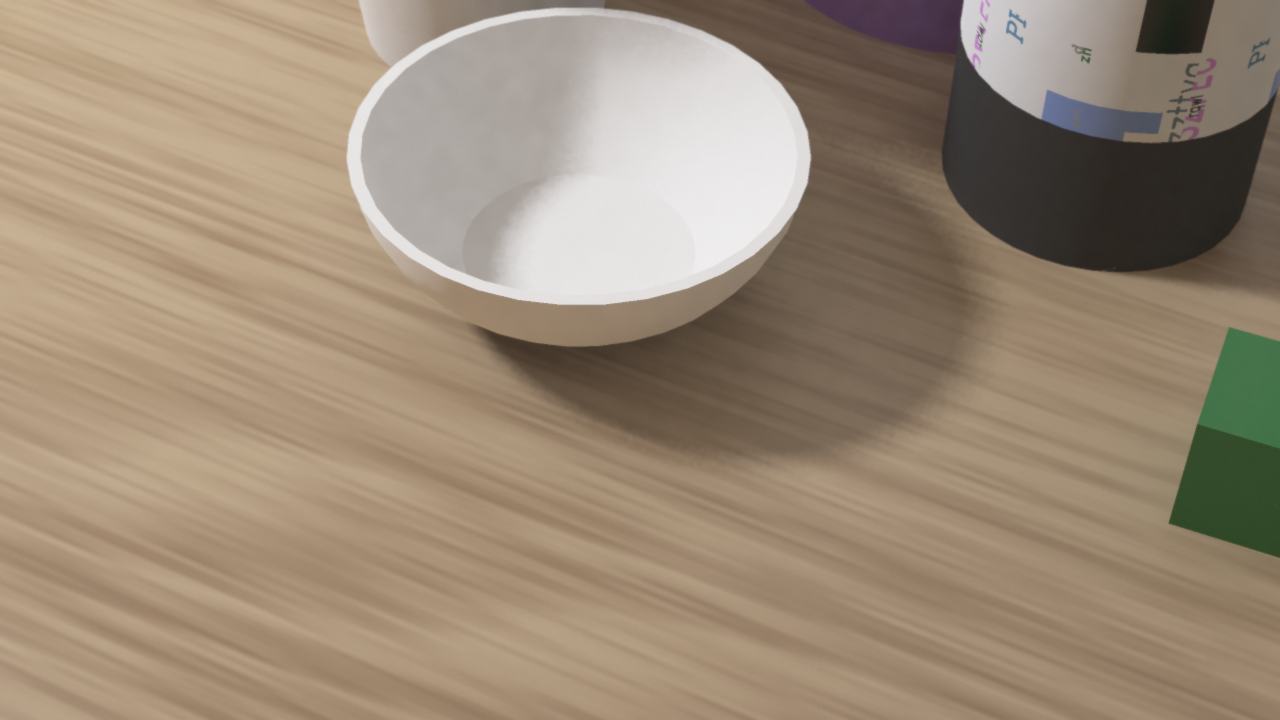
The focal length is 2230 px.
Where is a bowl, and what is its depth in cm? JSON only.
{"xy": [578, 172], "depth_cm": 54.7}
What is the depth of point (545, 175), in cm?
54.6
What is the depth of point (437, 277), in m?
0.476
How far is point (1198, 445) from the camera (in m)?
0.458
